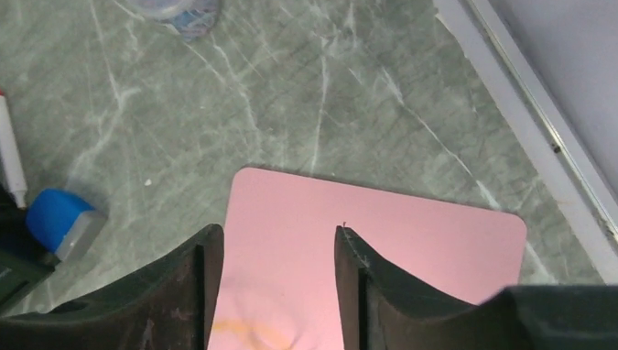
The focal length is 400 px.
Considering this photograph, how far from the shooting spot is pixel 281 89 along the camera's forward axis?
0.314 meters

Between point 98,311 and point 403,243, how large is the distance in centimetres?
25.2

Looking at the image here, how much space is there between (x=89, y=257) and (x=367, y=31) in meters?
0.290

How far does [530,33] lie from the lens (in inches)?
12.56

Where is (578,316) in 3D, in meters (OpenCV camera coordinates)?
(0.022, 0.012, 0.033)

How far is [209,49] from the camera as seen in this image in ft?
1.058

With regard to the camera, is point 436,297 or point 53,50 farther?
point 53,50

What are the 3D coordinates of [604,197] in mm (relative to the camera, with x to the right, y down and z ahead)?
(216, 17, 296)

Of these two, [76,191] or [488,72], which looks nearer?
[488,72]

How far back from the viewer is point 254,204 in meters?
0.306

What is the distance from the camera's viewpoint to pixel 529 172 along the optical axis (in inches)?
11.49

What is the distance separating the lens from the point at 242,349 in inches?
11.82

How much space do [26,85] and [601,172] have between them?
478 mm

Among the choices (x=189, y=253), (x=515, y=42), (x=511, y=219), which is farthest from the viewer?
(x=515, y=42)

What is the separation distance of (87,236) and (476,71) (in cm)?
32.8

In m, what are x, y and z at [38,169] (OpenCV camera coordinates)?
(-0.232, -0.005, 0.330)

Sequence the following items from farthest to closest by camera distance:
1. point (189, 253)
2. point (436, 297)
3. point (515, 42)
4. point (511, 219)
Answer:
point (515, 42) > point (511, 219) > point (189, 253) > point (436, 297)

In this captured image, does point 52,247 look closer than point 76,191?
Yes

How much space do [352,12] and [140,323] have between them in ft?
0.972

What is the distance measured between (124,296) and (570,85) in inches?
13.36

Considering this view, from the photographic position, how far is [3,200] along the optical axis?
1.010 feet

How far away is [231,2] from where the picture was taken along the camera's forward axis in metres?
0.323

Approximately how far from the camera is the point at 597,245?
0.289 m
